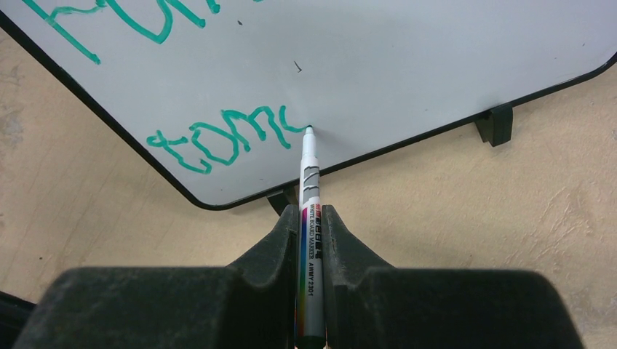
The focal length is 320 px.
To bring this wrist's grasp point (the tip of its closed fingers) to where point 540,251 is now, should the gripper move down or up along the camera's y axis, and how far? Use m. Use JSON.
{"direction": "down", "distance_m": 0.036}

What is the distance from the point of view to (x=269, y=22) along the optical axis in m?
0.149

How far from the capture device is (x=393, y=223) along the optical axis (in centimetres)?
23.9

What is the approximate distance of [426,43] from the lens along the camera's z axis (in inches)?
6.60

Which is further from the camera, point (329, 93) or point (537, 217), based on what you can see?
point (537, 217)

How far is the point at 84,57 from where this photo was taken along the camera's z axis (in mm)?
148

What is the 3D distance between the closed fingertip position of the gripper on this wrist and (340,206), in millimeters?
99

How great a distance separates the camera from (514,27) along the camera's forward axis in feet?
0.550

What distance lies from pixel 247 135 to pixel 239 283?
0.536ft

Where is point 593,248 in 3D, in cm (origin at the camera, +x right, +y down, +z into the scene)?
(19.3, 4.7, 21.6)

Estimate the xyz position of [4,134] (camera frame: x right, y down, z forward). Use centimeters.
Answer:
(-30.1, -4.4, 30.4)

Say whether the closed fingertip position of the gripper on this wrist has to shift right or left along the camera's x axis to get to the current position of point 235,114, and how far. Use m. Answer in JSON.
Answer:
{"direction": "left", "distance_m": 0.044}

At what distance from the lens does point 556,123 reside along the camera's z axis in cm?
22.6

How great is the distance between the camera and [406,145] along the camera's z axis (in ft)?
0.718

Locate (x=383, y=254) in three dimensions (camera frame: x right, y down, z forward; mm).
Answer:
(52, 56, 238)

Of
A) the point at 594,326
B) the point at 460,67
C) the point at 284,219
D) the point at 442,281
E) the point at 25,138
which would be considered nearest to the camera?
the point at 442,281

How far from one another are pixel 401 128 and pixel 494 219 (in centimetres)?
9.9

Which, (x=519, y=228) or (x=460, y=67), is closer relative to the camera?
(x=460, y=67)

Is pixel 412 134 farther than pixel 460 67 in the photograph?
Yes

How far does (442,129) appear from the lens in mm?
213

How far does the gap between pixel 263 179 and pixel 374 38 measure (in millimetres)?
116

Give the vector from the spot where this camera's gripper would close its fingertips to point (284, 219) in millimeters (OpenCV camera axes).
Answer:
(-10, 0, -28)

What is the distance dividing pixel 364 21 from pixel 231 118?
0.292 ft

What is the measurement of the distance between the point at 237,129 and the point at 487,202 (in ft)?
0.599

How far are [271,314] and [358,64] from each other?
0.149 m

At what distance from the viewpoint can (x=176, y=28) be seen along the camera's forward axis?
0.145m

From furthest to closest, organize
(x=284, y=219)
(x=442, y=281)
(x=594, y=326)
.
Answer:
(x=594, y=326) → (x=284, y=219) → (x=442, y=281)
